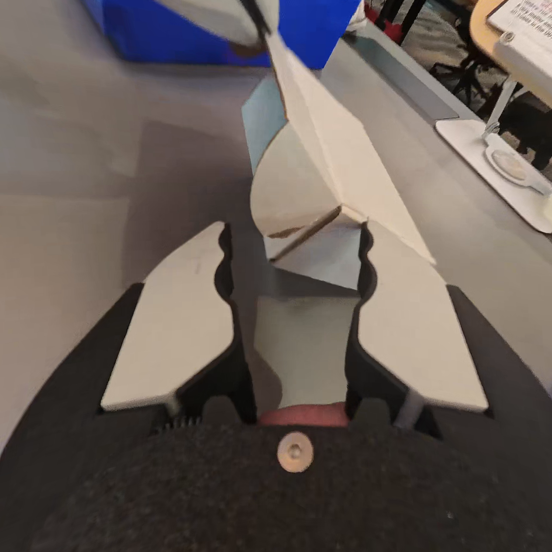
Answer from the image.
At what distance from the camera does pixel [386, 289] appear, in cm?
~9 cm.

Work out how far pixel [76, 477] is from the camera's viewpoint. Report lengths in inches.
~2 in.

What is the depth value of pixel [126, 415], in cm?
~6 cm.

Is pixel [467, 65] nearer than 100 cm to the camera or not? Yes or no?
No.

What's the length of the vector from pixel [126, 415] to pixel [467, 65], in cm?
~333 cm.

